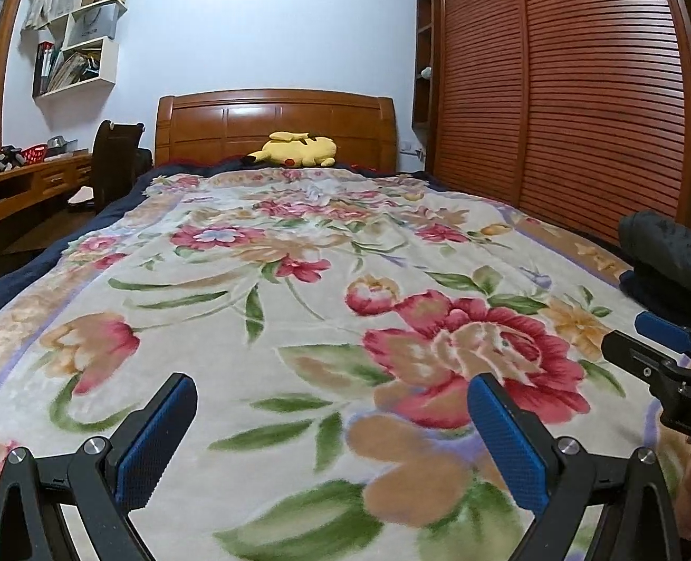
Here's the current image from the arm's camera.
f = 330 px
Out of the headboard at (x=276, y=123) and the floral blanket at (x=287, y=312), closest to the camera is the floral blanket.
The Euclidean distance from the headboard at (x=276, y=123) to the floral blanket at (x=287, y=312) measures 159 centimetres.
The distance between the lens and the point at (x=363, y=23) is 158 centimetres.
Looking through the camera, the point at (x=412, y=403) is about 25 centimetres away.
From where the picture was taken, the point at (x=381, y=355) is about 32 centimetres away.
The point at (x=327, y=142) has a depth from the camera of 160 centimetres.
